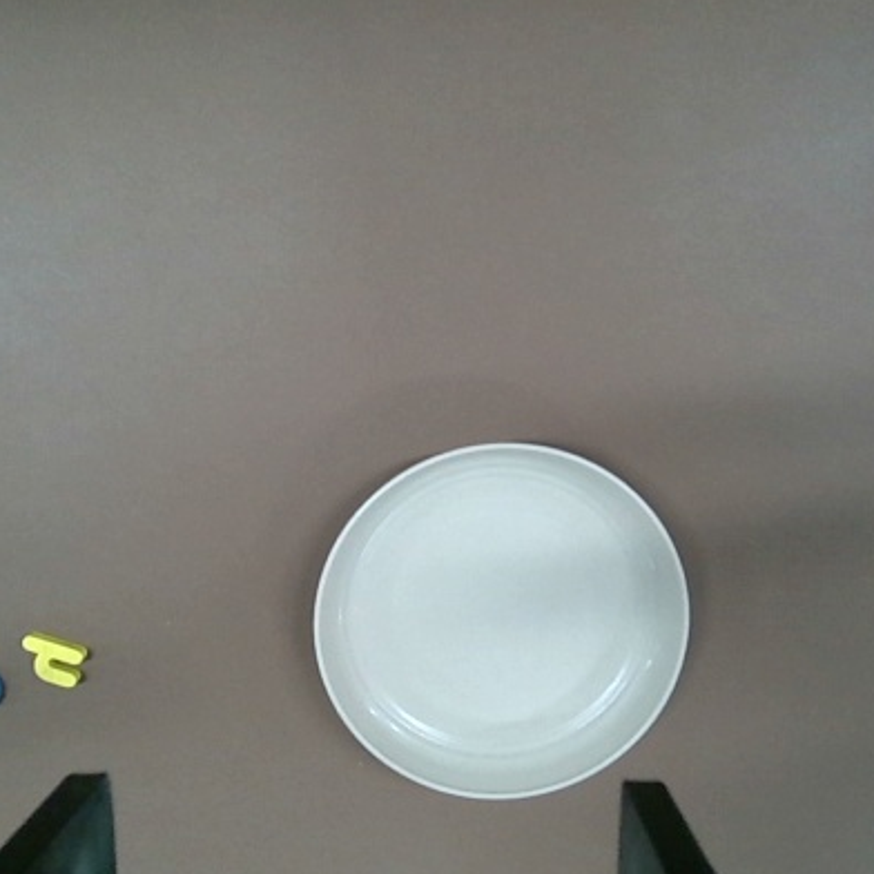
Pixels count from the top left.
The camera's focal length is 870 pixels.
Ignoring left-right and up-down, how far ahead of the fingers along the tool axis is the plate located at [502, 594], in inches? 12.0 in.
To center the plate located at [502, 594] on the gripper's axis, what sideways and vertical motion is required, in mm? Right: 52 mm and down: 35 mm.
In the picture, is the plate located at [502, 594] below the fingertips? No.
